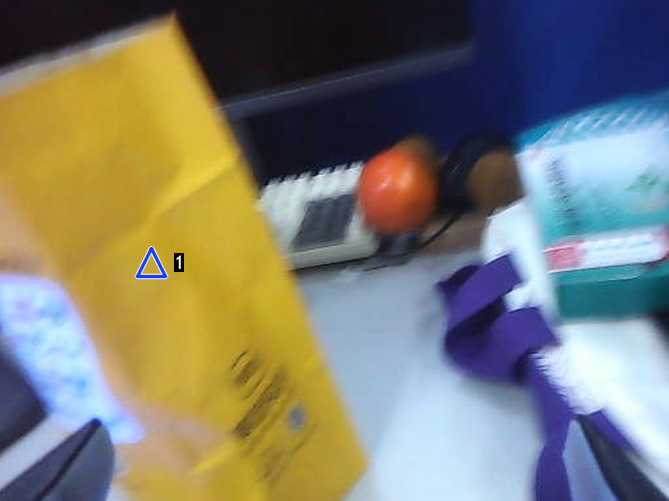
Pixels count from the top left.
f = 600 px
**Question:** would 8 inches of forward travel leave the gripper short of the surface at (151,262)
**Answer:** No.

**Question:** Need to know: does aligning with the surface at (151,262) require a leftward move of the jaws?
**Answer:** Yes.

